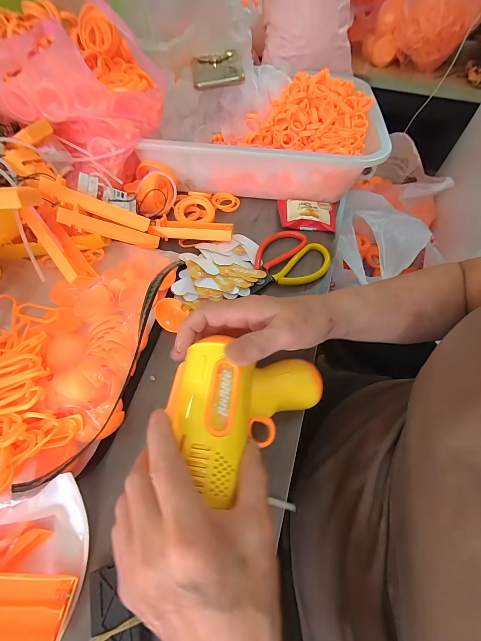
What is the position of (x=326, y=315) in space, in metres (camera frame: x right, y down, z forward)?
(0.068, -0.004, 0.223)

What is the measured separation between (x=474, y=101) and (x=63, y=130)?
969 mm

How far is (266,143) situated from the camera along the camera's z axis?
46.8cm

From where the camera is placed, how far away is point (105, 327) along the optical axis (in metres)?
0.275

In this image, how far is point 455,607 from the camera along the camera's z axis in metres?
0.128

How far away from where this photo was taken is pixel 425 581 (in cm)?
14.2

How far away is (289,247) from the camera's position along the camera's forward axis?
397 millimetres

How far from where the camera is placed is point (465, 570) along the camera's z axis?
0.131 m

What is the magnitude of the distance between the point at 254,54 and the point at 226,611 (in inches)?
40.66

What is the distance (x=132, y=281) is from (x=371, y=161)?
0.330m

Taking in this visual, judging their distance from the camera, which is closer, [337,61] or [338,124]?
[338,124]

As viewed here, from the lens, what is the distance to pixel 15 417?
0.719 ft

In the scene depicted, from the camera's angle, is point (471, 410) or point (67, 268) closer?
point (471, 410)

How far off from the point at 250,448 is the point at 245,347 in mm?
70

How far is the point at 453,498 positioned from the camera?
0.484ft

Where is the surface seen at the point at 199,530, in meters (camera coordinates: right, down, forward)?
(-0.020, 0.100, 0.134)

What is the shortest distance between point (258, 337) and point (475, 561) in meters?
0.157

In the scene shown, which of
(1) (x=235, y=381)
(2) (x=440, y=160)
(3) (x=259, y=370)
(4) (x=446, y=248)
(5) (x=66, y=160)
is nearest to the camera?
(1) (x=235, y=381)

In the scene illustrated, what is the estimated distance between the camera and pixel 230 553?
0.446 ft

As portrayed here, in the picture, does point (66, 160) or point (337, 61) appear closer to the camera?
point (66, 160)

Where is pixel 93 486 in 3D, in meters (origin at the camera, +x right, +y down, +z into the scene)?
(-0.122, 0.138, 0.233)

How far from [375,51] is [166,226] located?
0.835 m

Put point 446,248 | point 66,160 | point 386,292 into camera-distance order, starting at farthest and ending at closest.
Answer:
point 446,248 → point 66,160 → point 386,292
